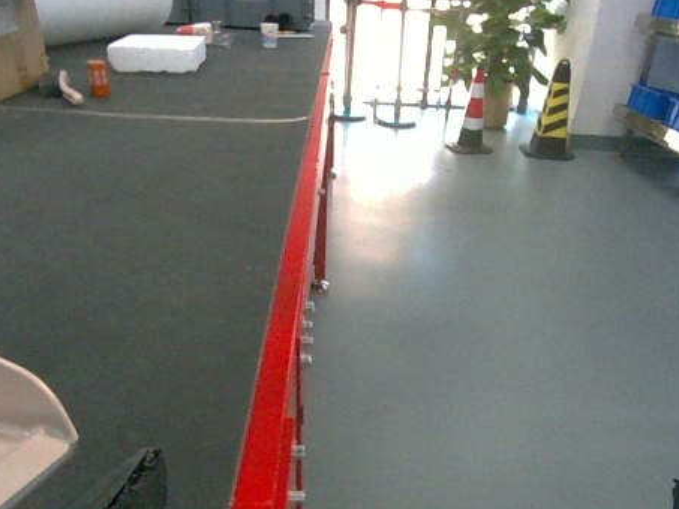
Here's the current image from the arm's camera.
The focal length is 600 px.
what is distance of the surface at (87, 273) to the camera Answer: 74 cm, roughly.
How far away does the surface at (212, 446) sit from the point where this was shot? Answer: I'd estimate 48 cm.
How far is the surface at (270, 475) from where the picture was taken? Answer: The surface at (270, 475) sits about 45 cm away.
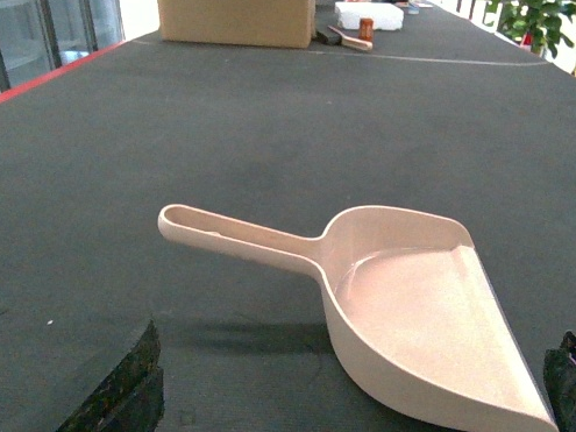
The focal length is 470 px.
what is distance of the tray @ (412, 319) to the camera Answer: 39 cm, roughly.
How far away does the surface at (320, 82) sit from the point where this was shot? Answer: I'd estimate 109 cm.
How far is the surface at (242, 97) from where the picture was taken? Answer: The surface at (242, 97) sits about 97 cm away.
